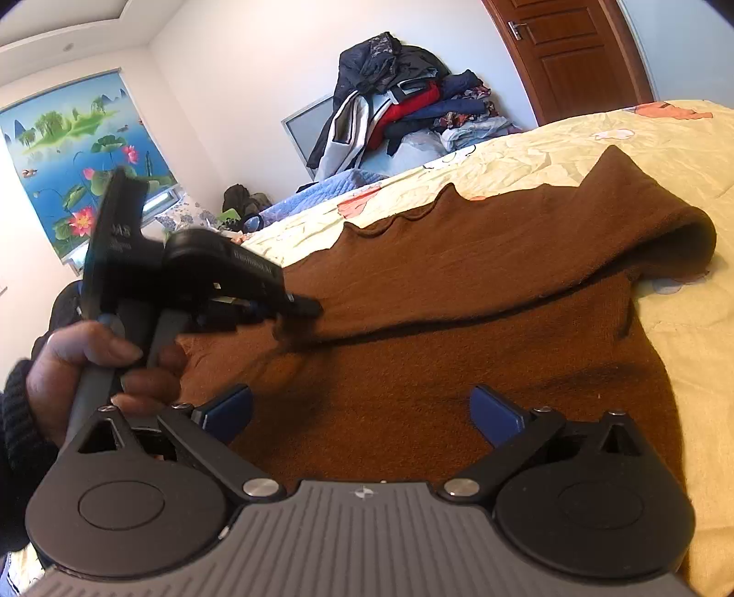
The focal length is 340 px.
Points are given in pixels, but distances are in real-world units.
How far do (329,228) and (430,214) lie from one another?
0.784 feet

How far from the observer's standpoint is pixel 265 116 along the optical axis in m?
2.533

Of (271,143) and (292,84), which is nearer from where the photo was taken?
(292,84)

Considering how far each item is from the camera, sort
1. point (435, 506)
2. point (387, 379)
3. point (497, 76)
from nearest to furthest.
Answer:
point (435, 506)
point (387, 379)
point (497, 76)

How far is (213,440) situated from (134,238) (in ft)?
0.460

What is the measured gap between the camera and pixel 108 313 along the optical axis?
0.520 feet

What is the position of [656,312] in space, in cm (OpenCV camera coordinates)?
(14.7, 0.2, 12.5)

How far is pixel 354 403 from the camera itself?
0.188 metres

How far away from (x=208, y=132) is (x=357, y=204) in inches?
118.37

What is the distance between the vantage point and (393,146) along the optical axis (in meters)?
1.909

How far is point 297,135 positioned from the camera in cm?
255.1

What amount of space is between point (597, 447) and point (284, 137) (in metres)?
3.057

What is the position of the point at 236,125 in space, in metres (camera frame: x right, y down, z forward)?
(-1.165, -1.673, 2.644)

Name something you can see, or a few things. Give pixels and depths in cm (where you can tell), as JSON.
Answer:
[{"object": "garment", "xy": [459, 358], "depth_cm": 17.7}, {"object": "brown door", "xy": [574, 51], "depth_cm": 151.6}, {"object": "yellow cover", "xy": [653, 144]}]

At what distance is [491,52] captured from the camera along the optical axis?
1743 millimetres

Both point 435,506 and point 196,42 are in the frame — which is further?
point 196,42

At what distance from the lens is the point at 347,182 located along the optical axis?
0.995 metres

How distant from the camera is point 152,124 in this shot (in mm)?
2327
